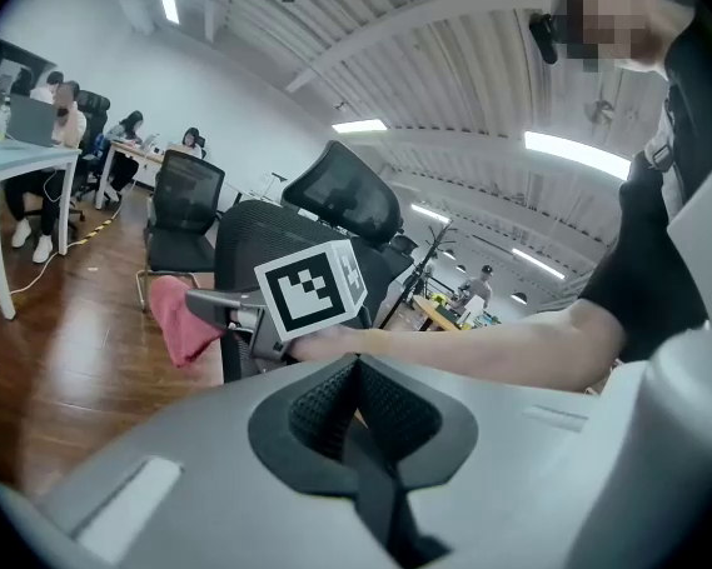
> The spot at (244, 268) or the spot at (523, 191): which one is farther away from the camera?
The spot at (523, 191).
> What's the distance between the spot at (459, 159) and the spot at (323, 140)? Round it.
9 feet.
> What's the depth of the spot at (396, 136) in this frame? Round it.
8 feet.
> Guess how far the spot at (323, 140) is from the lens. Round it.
10 feet.
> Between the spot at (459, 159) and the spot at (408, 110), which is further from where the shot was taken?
The spot at (459, 159).
